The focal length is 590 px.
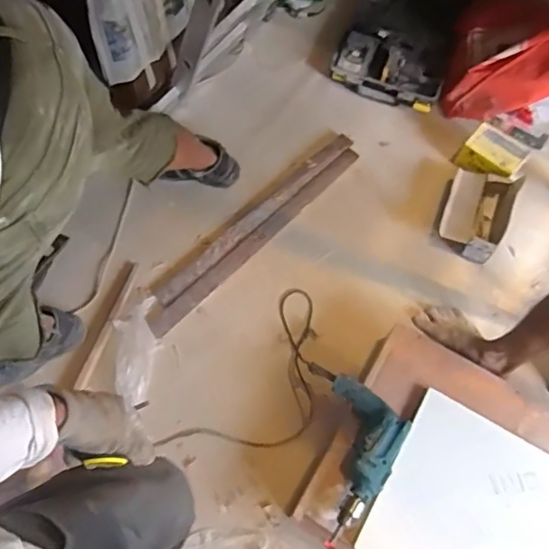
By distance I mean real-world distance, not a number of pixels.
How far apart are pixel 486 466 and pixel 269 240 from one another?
2.407 feet

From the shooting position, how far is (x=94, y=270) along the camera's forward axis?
151.8 centimetres

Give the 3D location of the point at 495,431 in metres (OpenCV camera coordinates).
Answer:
(0.467, 0.332, 1.280)

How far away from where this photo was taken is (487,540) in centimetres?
123.1

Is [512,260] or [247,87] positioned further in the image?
[247,87]

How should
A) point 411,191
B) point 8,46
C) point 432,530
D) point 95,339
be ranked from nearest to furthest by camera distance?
point 8,46 → point 432,530 → point 95,339 → point 411,191

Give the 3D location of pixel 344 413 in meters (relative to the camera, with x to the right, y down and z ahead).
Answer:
(0.152, 0.305, 1.314)

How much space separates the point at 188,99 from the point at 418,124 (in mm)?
680

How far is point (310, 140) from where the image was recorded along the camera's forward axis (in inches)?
66.37

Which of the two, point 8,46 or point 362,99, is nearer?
point 8,46

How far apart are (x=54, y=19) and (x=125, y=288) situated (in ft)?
2.701

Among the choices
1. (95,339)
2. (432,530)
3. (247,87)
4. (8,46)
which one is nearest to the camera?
(8,46)

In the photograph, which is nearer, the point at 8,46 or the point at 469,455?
the point at 8,46

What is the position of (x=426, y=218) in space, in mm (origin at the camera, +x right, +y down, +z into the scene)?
(403, -150, 1564)

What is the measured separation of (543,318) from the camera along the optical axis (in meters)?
1.219

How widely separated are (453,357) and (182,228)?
758 mm

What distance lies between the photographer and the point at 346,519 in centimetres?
116.6

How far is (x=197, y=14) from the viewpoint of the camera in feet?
4.344

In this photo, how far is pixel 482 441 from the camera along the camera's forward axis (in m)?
1.279

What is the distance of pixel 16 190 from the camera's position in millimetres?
672

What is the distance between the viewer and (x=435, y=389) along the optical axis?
4.323ft

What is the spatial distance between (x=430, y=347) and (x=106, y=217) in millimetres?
895

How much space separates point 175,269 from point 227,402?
1.203ft
